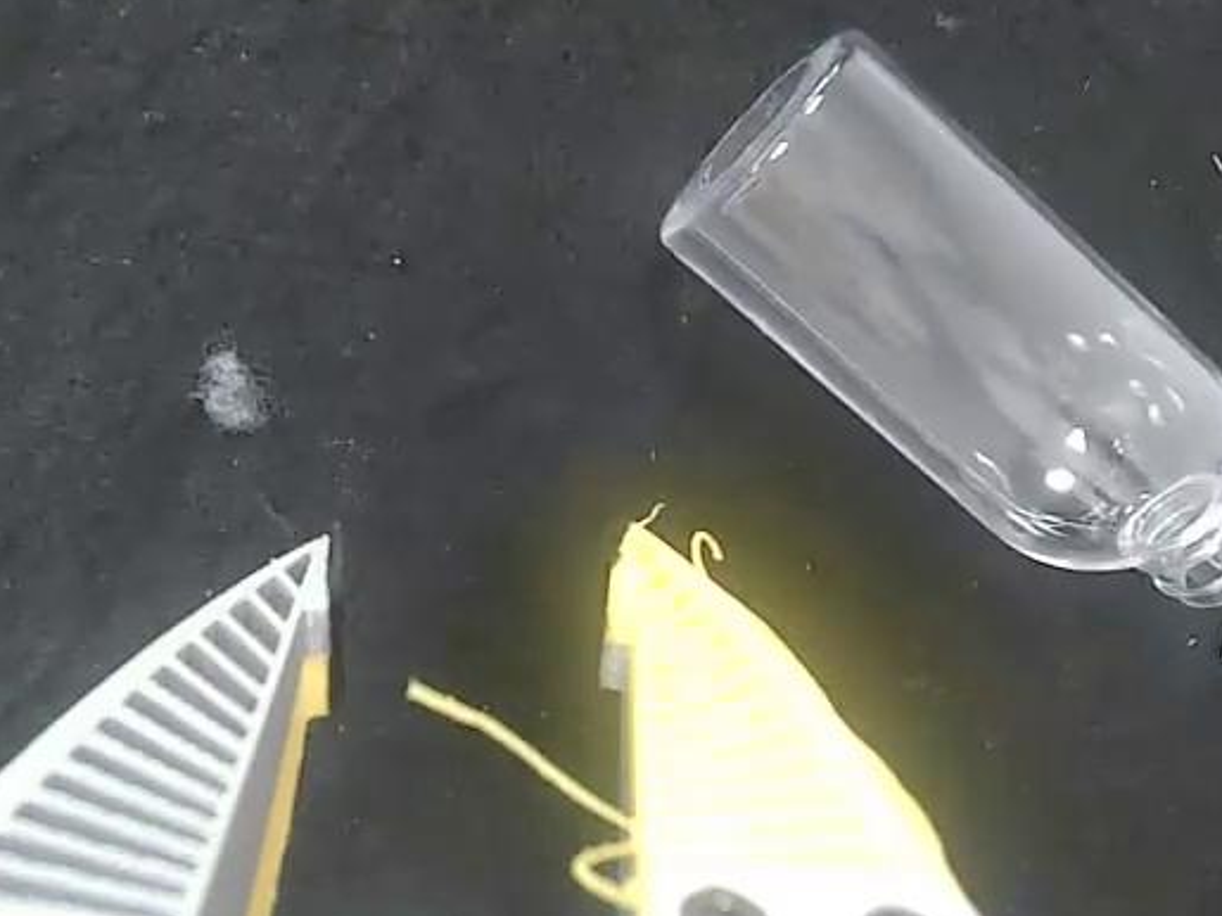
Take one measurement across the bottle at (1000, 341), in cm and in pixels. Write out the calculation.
Actual span ≈ 4.2 cm
Endpoints: (900, 450), (1087, 248)
Span in pixels = √((1087 - 900)² + (450 - 248)²) = 275 px
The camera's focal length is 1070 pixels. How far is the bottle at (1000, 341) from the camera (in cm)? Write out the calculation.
Depth = focal length × actual span / span in pixels = 1070 × 4.2 / 275 = 16.3 cm
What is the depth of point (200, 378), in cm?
16.5
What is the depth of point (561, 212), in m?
0.18
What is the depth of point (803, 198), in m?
0.15
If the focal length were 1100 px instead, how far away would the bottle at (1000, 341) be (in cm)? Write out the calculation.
Depth = focal length × actual span / span in pixels = 1100 × 4.2 / 275 = 16.8 cm
